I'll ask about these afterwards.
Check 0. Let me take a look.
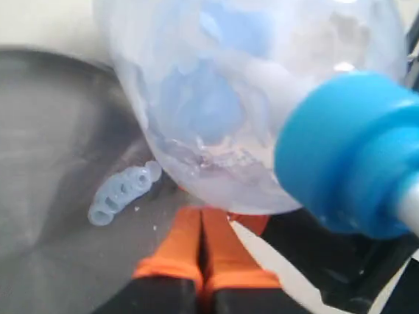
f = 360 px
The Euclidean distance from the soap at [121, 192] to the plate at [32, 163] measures 63 mm.
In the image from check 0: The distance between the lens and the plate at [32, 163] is 244 mm.
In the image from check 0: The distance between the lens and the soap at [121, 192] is 263 mm.
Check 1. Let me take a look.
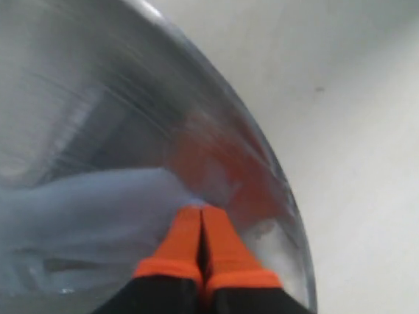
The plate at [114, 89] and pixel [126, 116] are 9 mm apart.
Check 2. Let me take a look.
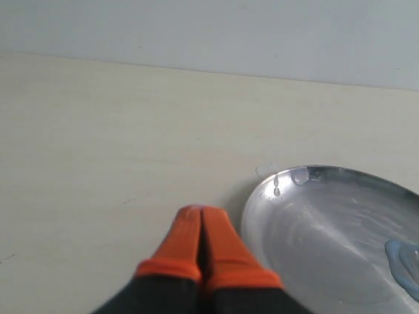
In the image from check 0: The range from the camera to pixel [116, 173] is 261 mm.
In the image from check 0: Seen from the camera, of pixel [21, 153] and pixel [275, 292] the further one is pixel [21, 153].
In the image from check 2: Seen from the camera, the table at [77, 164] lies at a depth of 403 mm.
